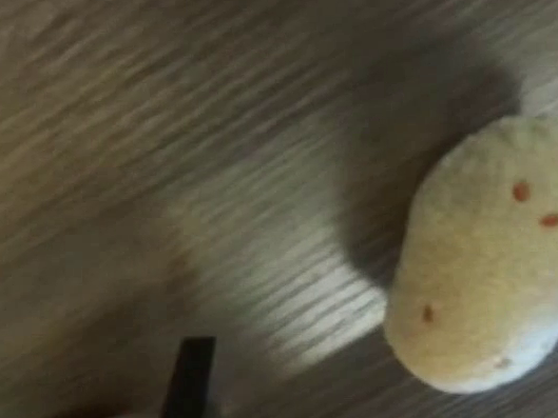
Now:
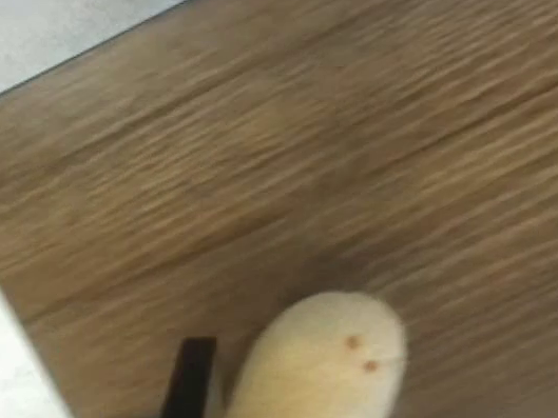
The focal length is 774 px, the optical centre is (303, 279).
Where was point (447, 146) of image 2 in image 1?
out of view
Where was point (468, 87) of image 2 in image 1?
out of view
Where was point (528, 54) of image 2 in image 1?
out of view
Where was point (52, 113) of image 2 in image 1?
out of view
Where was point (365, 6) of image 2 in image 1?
out of view
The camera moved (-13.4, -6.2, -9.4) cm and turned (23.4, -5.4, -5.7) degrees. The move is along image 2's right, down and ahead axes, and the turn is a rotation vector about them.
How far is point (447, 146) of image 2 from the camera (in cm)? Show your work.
Same point in image 1: out of view, so can't triangulate
Estimated depth ≈ 20.7 cm
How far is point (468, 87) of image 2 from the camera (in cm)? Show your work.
Same point in image 1: out of view, so can't triangulate
Estimated depth ≈ 20.5 cm
